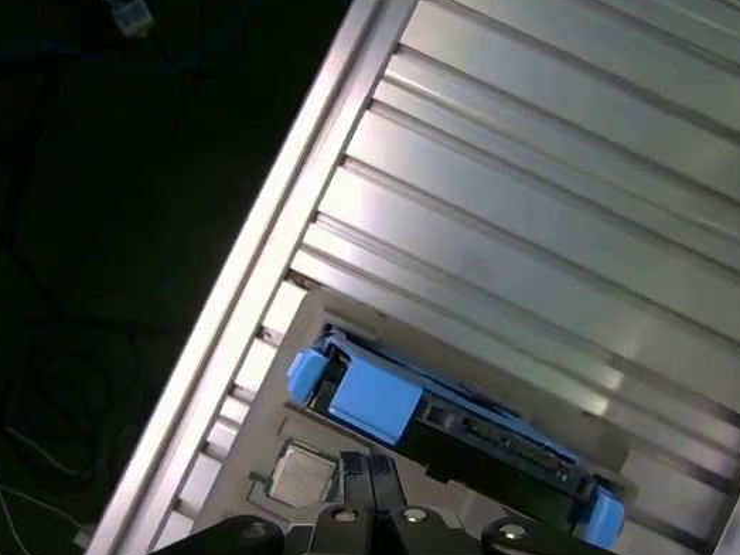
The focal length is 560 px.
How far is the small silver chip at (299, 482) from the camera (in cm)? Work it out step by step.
Actual size: about 3.3 cm
Endpoints: (290, 504), (313, 452)
Size in the image = sqrt((313 - 290)^2 + (504 - 452)^2) = 57 px
Depth = focal length * actual size / size in the image = 560 * 3.3 / 57 = 32.4 cm
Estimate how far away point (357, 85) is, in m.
0.35
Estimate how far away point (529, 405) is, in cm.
34.0
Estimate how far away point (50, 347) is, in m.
1.19
